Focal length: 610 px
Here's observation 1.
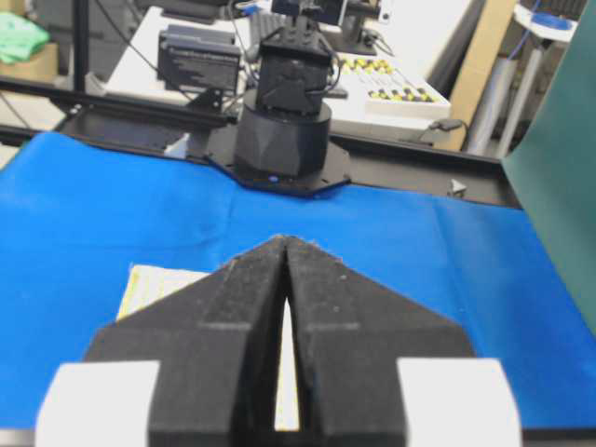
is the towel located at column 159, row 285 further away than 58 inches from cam No
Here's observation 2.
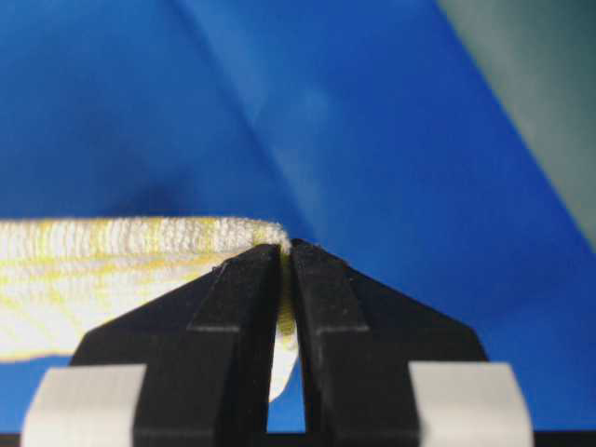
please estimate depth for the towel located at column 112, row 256 6.9 inches
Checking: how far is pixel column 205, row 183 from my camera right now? 12.3 inches
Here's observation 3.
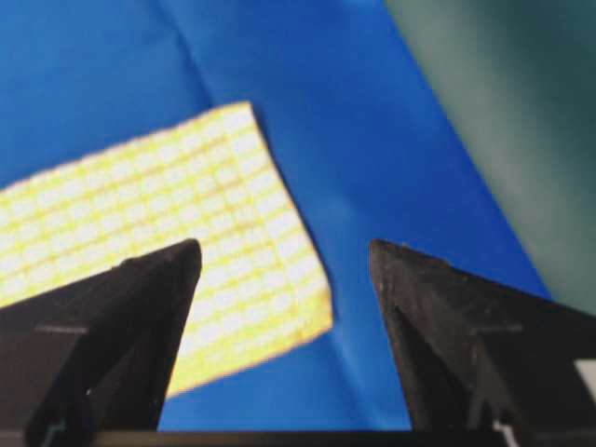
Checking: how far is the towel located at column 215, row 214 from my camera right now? 13.2 inches
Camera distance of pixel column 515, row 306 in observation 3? 3.8 inches
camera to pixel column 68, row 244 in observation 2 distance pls 6.9 inches
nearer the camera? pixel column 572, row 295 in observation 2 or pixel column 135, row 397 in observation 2 Pixel column 135, row 397 in observation 2
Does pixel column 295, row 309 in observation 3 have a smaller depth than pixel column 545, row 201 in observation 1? Yes
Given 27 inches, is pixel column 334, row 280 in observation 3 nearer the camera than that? Yes
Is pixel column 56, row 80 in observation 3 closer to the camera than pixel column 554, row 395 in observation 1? Yes
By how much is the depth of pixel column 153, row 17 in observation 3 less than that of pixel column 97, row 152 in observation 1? 17.8 inches
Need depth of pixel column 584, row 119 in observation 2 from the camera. 11.5 inches
